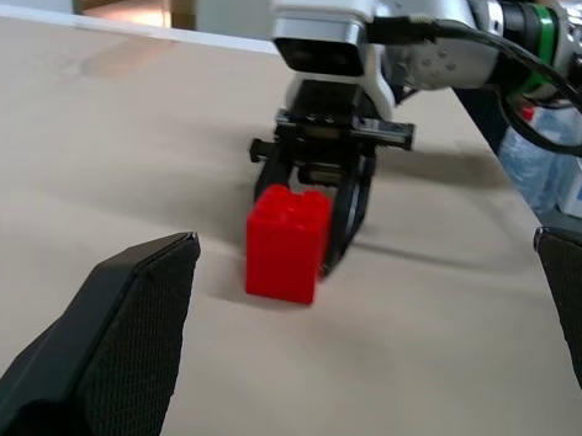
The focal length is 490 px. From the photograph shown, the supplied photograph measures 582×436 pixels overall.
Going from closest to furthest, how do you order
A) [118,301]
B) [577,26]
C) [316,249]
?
[118,301]
[316,249]
[577,26]

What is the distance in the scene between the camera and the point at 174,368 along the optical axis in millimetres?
87

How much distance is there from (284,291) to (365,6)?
0.14 m

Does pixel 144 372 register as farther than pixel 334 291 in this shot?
No

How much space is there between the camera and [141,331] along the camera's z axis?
0.07m

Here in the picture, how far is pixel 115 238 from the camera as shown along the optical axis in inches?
9.96

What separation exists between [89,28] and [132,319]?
73.1cm

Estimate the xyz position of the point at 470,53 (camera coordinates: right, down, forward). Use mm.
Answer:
(118, -109, 312)

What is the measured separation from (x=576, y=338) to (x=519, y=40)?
0.28m

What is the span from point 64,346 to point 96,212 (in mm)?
224

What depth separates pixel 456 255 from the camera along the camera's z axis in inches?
10.12

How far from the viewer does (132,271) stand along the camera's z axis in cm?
7.7

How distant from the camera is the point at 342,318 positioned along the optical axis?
0.21 m

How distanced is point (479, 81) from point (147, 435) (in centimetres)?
32.6

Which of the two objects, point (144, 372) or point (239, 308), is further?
point (239, 308)

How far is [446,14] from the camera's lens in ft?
0.93

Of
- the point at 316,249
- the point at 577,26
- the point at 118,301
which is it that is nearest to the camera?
the point at 118,301

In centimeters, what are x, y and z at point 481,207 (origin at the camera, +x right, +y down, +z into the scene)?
(12.4, -0.7, 31.0)

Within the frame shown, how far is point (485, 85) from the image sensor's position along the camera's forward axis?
1.102ft

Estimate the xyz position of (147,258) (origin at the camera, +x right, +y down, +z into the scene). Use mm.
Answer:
(-24, 7, 82)

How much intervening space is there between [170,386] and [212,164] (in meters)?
0.26

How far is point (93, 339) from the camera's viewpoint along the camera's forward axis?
0.210 ft

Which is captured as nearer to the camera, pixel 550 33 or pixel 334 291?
pixel 334 291
